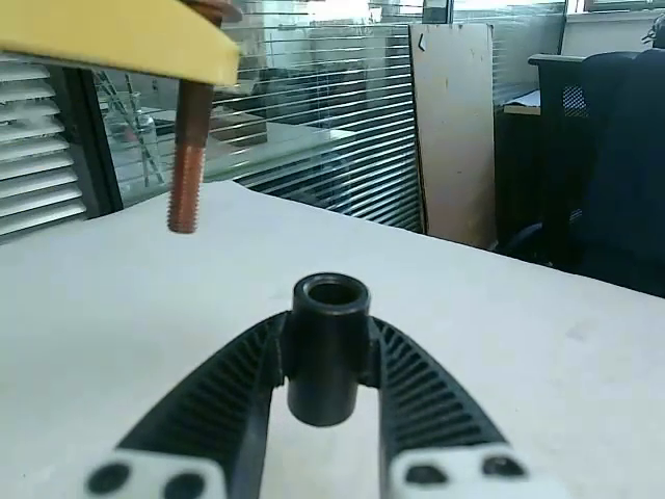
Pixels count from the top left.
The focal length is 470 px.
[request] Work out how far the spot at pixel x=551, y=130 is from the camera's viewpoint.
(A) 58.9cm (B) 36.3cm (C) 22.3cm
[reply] A
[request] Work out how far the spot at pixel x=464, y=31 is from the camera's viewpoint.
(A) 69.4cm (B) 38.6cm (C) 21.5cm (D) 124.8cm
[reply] D
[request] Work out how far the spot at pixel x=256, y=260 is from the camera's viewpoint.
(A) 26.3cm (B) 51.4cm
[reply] B
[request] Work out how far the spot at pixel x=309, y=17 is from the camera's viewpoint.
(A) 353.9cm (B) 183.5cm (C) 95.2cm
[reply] C
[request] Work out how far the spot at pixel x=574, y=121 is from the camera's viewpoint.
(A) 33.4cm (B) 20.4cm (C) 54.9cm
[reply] C
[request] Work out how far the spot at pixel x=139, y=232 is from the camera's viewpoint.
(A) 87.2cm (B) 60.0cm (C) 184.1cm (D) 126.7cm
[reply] B
